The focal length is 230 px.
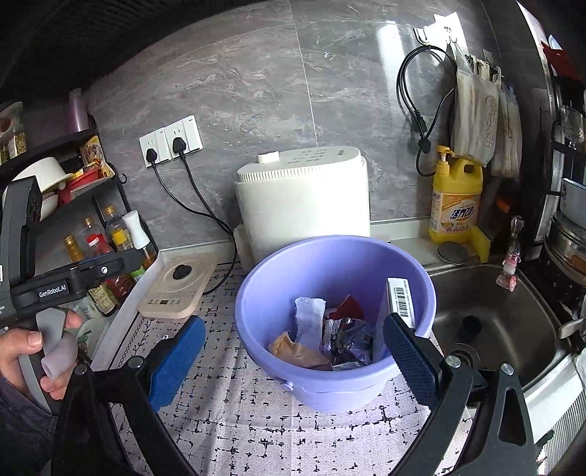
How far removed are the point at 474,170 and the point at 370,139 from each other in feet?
0.887

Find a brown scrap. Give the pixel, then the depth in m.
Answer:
(293,352), 0.214 m

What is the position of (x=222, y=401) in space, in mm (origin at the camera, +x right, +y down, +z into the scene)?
(-103, 222, 266)

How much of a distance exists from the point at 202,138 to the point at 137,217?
0.276m

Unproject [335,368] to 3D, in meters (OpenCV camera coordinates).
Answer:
(0.048, 0.132, 0.226)

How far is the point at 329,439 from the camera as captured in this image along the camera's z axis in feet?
0.667

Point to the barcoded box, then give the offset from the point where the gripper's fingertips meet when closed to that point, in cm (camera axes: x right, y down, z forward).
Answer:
[400,304], offset (9.4, 1.0, 5.0)

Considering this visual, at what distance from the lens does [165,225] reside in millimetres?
570

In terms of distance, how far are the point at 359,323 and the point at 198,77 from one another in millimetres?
576

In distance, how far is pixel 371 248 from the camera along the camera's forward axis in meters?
0.264

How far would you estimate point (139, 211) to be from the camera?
0.547m

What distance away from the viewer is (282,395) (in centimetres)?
27.0

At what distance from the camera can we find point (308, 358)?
214 mm

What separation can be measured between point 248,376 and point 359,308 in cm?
19.7

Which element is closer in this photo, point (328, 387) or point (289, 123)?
point (328, 387)

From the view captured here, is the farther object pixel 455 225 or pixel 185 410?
pixel 455 225

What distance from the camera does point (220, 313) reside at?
16.86 inches

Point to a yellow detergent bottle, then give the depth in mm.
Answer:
[456,201], 409 mm

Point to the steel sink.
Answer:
[505,322]

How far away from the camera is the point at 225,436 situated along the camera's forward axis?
21.9 centimetres

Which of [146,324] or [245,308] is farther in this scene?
[146,324]

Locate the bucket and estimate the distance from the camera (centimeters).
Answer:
[267,293], 26.4 centimeters
